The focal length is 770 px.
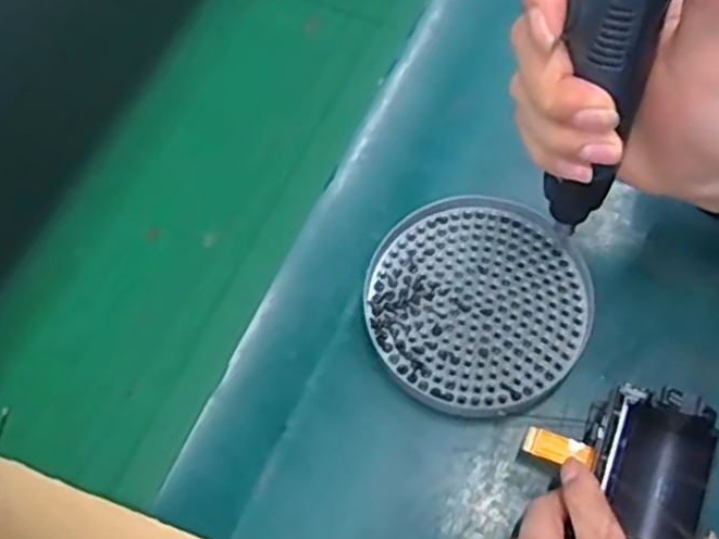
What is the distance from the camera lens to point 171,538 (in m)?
0.36

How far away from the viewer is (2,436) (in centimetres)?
40.3

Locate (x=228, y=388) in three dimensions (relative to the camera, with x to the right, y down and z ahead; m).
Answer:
(-0.063, 0.059, 0.386)

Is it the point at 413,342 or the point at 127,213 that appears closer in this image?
the point at 413,342

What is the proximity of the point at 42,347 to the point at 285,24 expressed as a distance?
0.24 meters

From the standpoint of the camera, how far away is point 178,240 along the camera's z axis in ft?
1.48

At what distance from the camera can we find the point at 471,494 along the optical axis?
0.36 m

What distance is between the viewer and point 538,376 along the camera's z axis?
373 mm

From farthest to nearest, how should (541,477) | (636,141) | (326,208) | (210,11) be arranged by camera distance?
1. (210,11)
2. (326,208)
3. (541,477)
4. (636,141)

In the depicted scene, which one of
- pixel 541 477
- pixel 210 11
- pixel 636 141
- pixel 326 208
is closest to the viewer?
pixel 636 141

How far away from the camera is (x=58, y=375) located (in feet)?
1.38

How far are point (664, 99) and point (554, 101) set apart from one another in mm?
42

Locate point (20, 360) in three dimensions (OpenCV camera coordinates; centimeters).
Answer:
(-17.6, 4.8, 42.7)

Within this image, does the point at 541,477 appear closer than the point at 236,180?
Yes

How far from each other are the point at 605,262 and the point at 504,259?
58mm

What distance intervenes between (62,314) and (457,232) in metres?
0.22

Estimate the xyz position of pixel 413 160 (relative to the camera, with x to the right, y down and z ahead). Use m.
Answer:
(0.032, -0.062, 0.440)

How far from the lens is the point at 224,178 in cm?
46.3

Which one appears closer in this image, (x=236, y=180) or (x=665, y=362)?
(x=665, y=362)

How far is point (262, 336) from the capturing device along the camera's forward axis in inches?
15.69

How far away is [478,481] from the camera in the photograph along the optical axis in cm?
36.4

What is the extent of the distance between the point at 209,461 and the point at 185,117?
21.0 cm

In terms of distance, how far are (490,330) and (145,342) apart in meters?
0.19
